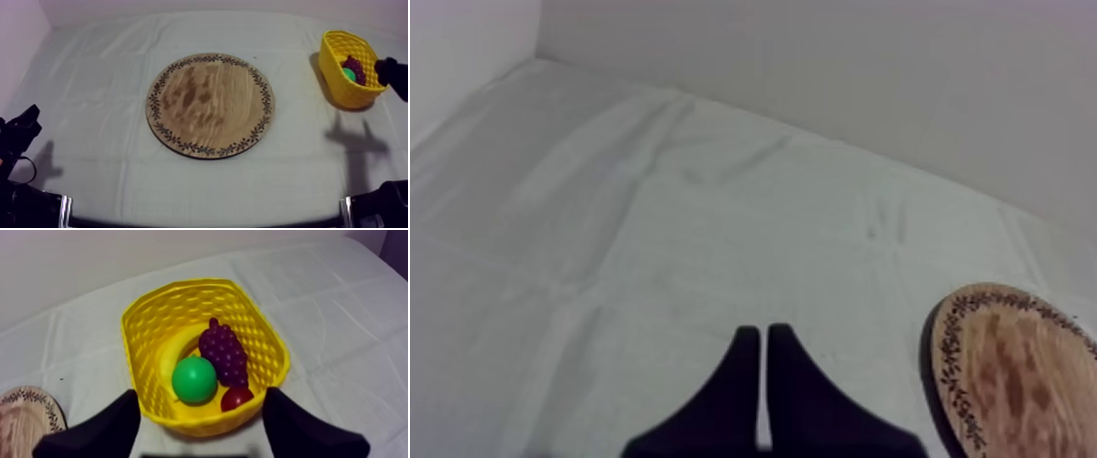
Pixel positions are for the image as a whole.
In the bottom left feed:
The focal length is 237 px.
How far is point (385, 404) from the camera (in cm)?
30.8
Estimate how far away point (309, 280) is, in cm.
50.5
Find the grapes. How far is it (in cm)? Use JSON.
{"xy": [224, 354], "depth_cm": 34.3}
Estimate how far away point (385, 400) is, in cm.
31.2
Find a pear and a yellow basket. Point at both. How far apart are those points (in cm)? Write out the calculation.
Pear: pixel (195, 378), depth ~ 31.1 cm
Yellow basket: pixel (152, 320), depth ~ 36.6 cm
Offset in the image plane ~ 11.0 cm
Depth offset = 36.6 - 31.1 = 5.5 cm
Total distance = sqrt(offset in the image plane**2 + depth offset**2) = sqrt(11.0**2 + 5.5**2) = 12.3 cm
